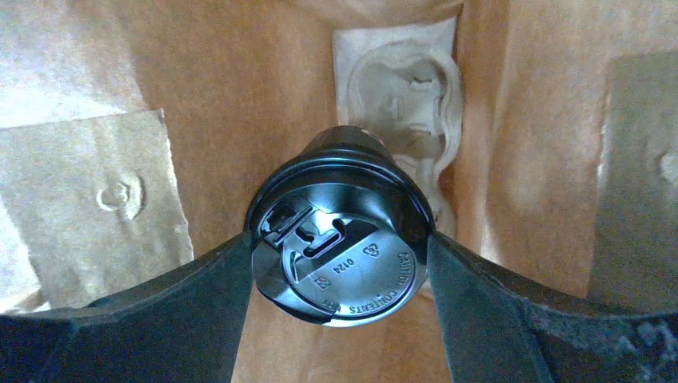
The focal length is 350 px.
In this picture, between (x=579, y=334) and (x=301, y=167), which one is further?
(x=301, y=167)

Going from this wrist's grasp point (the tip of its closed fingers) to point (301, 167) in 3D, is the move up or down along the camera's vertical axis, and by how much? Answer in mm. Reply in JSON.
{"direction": "up", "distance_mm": 29}

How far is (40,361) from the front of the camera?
0.048 meters

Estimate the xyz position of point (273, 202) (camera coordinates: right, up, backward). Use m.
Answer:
(-0.026, -0.003, -0.130)

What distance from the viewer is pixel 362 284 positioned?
139mm

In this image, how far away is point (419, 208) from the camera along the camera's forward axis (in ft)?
0.454

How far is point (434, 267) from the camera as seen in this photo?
13.5cm

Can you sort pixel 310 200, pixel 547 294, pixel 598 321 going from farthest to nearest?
pixel 310 200 > pixel 547 294 > pixel 598 321

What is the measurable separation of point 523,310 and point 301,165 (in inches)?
3.60

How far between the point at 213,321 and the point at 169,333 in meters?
0.026

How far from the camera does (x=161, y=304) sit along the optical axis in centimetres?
7.4

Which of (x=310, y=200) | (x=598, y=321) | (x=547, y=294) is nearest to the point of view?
(x=598, y=321)

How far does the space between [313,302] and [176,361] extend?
0.229 feet

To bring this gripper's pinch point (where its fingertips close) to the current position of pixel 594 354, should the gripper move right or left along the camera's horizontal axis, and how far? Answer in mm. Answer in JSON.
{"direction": "right", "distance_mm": 39}

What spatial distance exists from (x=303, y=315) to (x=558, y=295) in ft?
0.325

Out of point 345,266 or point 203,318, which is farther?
point 345,266

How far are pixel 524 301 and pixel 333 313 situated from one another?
90mm

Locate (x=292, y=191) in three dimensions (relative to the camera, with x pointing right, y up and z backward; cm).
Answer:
(-1.9, 0.2, -12.8)

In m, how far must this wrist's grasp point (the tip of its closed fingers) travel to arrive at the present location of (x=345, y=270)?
0.018

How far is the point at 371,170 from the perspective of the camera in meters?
0.136

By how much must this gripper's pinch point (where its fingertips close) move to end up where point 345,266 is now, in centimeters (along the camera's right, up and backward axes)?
(0.2, -0.9, 1.4)

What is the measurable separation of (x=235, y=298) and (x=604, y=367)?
10.4cm

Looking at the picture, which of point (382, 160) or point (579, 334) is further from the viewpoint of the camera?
point (382, 160)

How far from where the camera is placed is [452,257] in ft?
0.372

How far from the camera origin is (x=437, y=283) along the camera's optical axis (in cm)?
13.0

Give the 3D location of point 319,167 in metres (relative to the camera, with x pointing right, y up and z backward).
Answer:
(-0.009, 0.011, -0.135)

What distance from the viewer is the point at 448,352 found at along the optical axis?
0.392 feet
